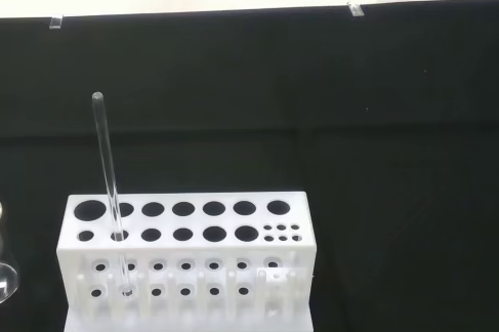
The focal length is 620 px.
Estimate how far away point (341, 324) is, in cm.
58.9
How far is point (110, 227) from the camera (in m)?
0.56
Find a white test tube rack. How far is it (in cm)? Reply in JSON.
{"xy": [222, 261], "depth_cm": 55.9}
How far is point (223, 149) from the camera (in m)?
0.78
